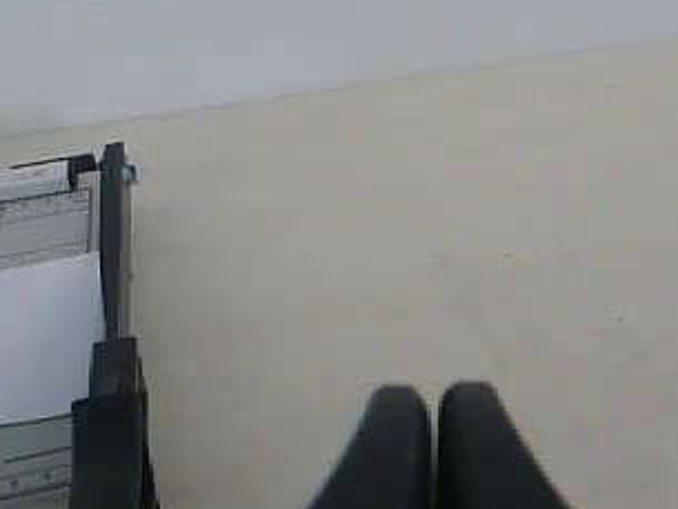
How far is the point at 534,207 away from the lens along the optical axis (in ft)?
1.82

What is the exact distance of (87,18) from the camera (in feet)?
2.14

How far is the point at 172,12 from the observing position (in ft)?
2.15

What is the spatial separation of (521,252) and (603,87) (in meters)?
0.19

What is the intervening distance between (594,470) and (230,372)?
158 millimetres

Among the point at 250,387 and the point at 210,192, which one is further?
the point at 210,192

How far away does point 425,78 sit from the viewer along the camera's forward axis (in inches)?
27.39

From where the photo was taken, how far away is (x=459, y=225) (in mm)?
547

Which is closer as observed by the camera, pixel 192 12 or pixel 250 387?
pixel 250 387

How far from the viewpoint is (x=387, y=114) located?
659 millimetres

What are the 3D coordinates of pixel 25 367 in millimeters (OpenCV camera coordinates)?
(-116, 41, 430)

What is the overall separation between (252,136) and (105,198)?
144 millimetres

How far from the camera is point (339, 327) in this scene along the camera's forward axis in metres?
0.49

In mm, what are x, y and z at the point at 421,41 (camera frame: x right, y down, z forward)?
(52, -135, 687)

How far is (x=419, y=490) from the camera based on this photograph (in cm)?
9.6

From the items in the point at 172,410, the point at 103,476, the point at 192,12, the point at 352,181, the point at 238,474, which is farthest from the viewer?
the point at 192,12

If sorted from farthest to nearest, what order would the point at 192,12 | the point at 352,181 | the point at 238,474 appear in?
the point at 192,12 > the point at 352,181 > the point at 238,474

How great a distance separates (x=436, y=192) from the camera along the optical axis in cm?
57.9

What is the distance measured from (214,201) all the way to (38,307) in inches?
5.95

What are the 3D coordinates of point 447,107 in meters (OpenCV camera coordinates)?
(0.066, -0.089, 0.660)

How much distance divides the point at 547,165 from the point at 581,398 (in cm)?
18.7

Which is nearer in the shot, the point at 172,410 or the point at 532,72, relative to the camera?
the point at 172,410

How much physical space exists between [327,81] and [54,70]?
0.539 feet
